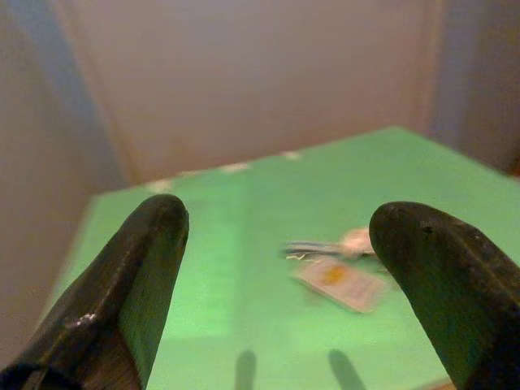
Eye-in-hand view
Input: How much does the white tag at (356, 288) measure along its longest side (cm)? Leave out the unit.
Output: 9.0
